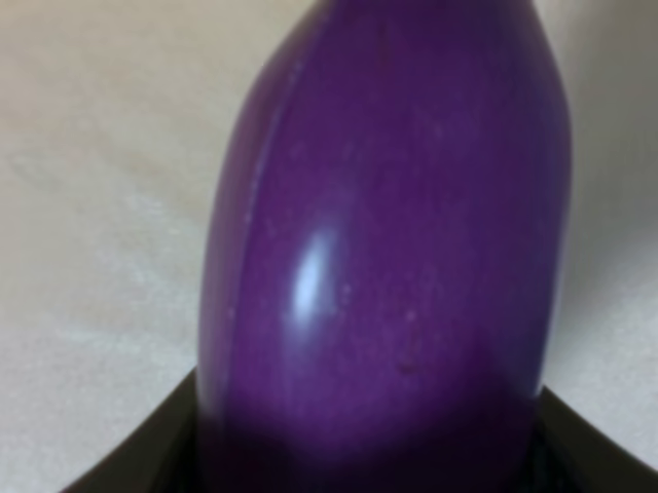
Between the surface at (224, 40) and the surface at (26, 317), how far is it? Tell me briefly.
~133 mm

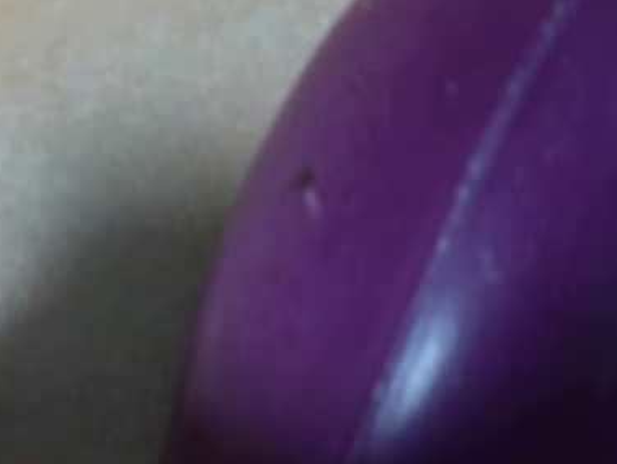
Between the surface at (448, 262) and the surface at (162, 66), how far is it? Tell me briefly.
~54 mm

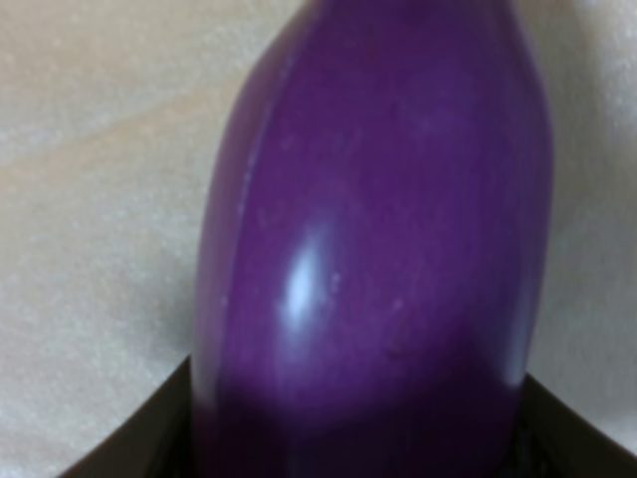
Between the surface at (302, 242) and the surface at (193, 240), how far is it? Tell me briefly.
~52 mm

